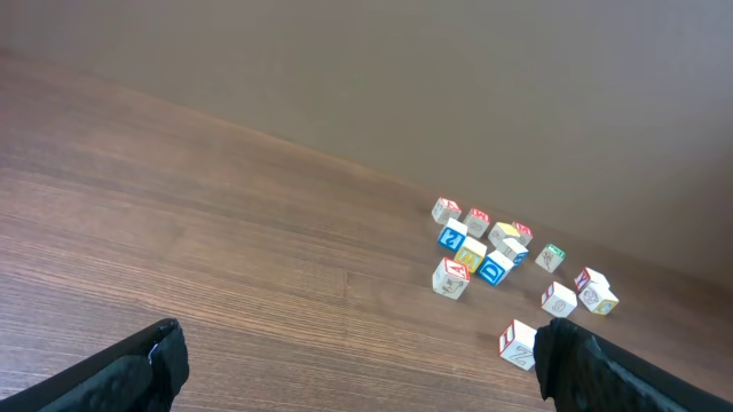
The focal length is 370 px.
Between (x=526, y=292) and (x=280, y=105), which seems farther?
(x=280, y=105)

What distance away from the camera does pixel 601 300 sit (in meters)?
0.506

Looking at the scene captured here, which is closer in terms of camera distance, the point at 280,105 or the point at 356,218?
the point at 356,218

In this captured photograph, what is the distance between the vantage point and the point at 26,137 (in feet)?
1.228

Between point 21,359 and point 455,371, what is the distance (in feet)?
1.009

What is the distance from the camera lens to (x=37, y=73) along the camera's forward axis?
48.7cm

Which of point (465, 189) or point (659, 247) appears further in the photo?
point (659, 247)

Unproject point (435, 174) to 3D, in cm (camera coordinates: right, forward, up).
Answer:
(11.8, 65.9, 5.7)

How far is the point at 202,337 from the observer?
0.267 m

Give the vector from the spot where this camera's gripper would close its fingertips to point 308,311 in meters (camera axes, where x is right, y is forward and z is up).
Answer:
(-0.051, 0.228, -0.058)

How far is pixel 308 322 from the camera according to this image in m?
0.315

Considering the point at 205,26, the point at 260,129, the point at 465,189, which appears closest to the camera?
the point at 205,26

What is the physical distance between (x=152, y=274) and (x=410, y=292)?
24.4 centimetres

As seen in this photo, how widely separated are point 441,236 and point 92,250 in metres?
0.386

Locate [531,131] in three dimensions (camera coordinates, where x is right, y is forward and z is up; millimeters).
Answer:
(274, 622, 128)

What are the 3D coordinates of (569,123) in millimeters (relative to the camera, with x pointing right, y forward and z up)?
(336, 618, 141)

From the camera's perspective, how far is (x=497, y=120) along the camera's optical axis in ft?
2.001

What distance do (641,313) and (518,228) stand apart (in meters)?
0.234

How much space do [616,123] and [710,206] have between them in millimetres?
310

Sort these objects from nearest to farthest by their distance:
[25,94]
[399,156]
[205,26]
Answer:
[25,94] < [205,26] < [399,156]

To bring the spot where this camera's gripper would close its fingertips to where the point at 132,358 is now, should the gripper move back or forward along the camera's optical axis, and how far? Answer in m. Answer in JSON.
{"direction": "back", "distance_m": 0.020}

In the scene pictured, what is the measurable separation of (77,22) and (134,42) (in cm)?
7.3

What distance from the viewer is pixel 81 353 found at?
0.228m

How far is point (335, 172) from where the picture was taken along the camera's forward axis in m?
0.579

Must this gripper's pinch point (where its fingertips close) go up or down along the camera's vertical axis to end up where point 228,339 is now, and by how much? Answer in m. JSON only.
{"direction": "down", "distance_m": 0.064}

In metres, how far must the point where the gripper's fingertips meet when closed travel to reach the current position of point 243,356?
0.207

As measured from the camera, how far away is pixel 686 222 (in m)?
0.743
